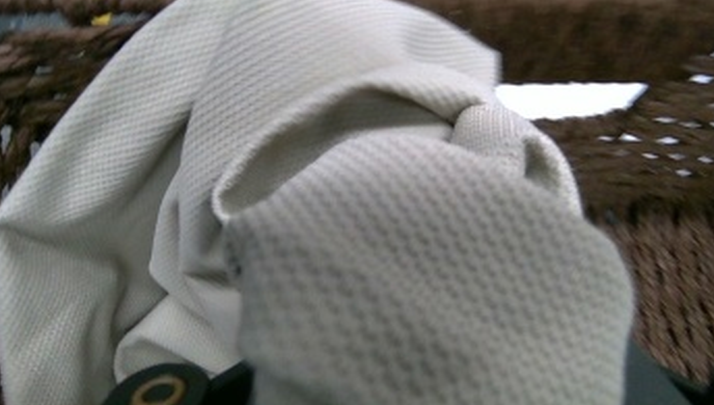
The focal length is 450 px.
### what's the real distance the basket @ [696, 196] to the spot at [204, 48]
roughly 21.0 cm

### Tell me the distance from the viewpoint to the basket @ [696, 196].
roughly 19.4 cm

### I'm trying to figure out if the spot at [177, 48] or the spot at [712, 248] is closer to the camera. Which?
the spot at [177, 48]

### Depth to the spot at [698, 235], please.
roughly 19.6 cm

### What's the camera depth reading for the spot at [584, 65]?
roughly 10.9 cm

